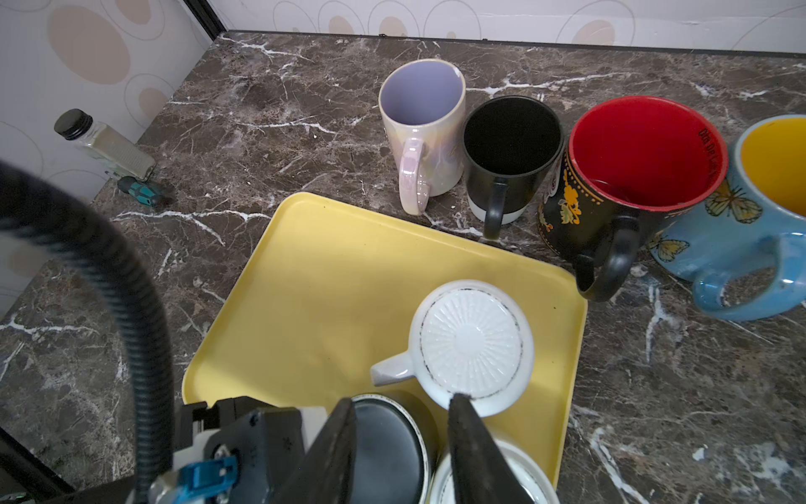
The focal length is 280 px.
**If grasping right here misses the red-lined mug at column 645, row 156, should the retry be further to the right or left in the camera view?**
right

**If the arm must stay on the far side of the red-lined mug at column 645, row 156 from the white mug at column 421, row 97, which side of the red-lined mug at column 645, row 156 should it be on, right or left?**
right

